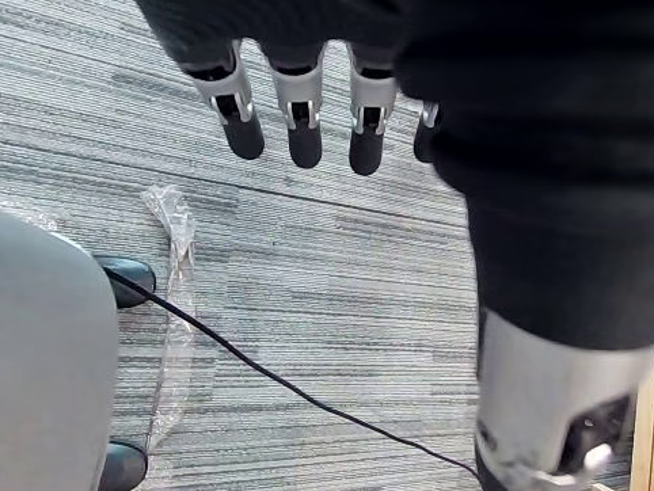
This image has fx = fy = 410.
[request] whats closer to the camera the surface at x=21, y=437 or the surface at x=432, y=450
1) the surface at x=21, y=437
2) the surface at x=432, y=450
[reply] 1) the surface at x=21, y=437
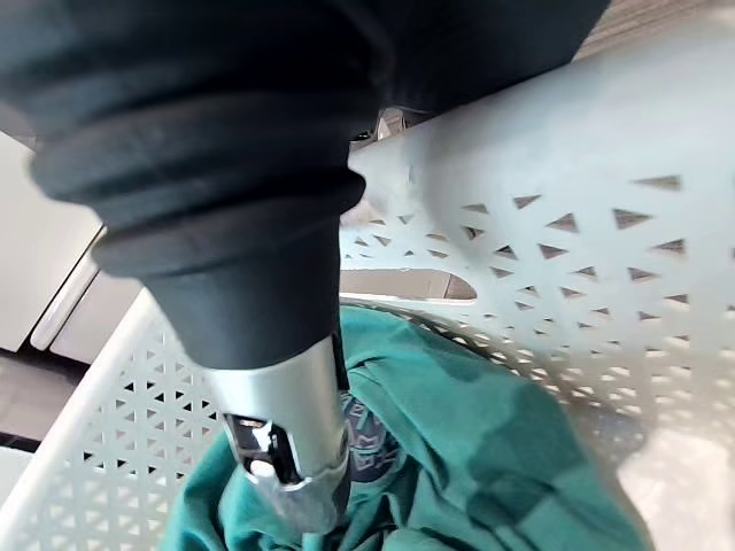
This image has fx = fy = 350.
[request] whats closer to the camera the surface at x=508, y=83 or the surface at x=699, y=380
1) the surface at x=508, y=83
2) the surface at x=699, y=380
[reply] 1) the surface at x=508, y=83
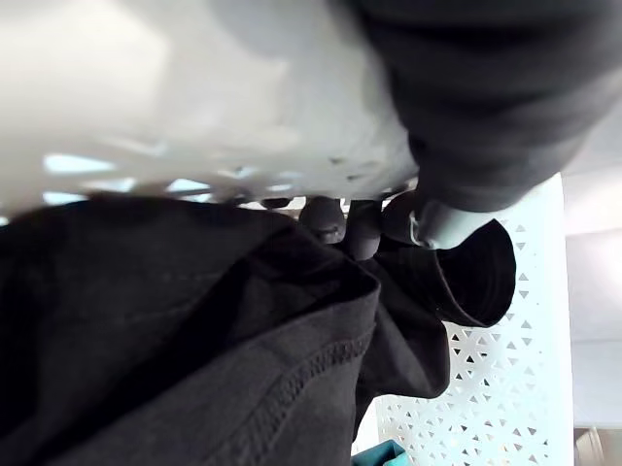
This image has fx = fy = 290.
[request] whats closer to the camera the surface at x=357, y=309 or the surface at x=480, y=265
1) the surface at x=480, y=265
2) the surface at x=357, y=309
[reply] 2) the surface at x=357, y=309
